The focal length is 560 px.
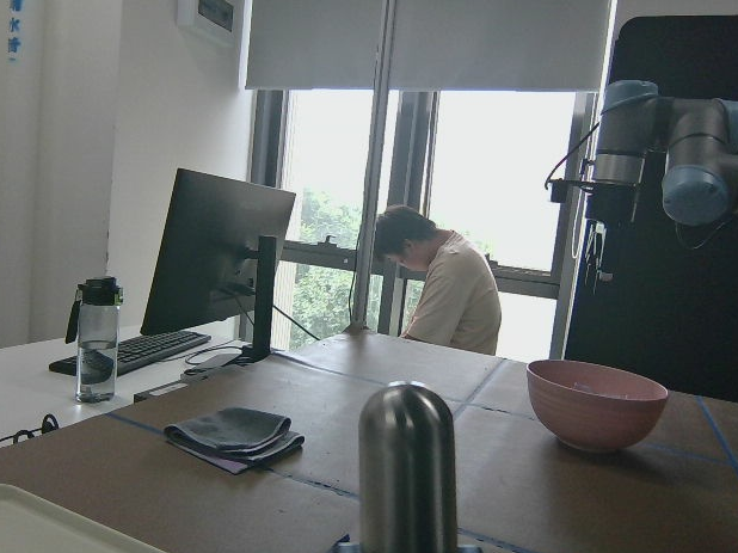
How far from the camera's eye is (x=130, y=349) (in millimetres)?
1342

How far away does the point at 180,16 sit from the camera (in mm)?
2322

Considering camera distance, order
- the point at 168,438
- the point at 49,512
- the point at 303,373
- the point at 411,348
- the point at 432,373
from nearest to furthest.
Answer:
the point at 49,512 < the point at 168,438 < the point at 303,373 < the point at 432,373 < the point at 411,348

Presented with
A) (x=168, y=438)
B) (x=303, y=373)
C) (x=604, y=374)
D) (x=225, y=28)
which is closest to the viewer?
(x=168, y=438)

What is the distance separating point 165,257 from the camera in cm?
101.2

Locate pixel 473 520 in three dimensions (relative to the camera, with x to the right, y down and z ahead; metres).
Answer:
(0.108, 0.251, 0.570)

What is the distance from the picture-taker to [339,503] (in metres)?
0.579

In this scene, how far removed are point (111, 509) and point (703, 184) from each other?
759mm

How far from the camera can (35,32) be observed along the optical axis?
6.910 feet

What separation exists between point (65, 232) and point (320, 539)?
84.21 inches

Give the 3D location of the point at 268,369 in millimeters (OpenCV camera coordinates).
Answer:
(-186, 172, 1023)

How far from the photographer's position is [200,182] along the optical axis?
3.482ft

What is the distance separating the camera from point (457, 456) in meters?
0.727

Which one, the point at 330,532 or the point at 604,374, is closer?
the point at 330,532

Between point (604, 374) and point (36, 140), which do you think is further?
point (36, 140)

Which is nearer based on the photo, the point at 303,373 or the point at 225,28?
the point at 303,373

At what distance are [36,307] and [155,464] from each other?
2.077 meters

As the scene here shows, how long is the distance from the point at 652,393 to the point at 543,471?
0.791 ft

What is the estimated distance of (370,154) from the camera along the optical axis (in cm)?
138.7

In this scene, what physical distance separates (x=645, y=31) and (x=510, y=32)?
0.547m

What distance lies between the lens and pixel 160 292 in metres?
1.024

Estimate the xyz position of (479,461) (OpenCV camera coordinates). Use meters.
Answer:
(0.143, 0.239, 0.716)

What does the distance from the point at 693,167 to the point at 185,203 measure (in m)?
0.818
